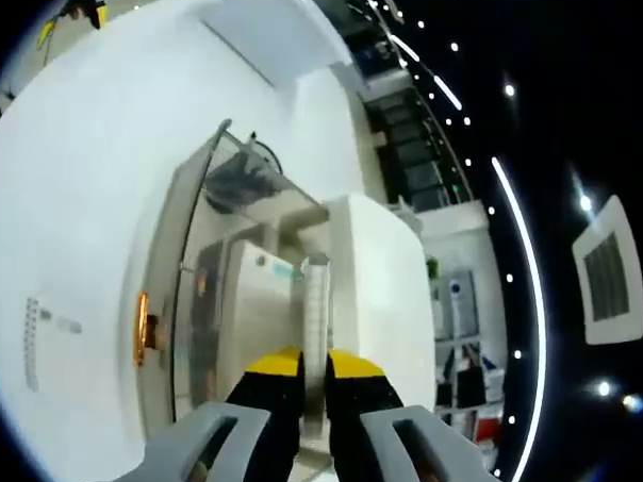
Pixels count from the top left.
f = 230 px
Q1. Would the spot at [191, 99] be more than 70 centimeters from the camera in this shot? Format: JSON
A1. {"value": false}

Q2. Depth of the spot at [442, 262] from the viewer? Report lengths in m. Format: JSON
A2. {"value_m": 4.580}

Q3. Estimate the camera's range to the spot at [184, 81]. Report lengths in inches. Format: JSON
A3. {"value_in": 11.2}

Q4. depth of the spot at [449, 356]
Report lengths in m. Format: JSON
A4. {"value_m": 3.599}

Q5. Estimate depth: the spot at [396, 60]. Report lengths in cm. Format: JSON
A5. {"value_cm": 459.5}

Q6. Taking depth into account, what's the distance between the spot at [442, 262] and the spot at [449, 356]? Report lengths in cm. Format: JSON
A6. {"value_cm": 211.4}

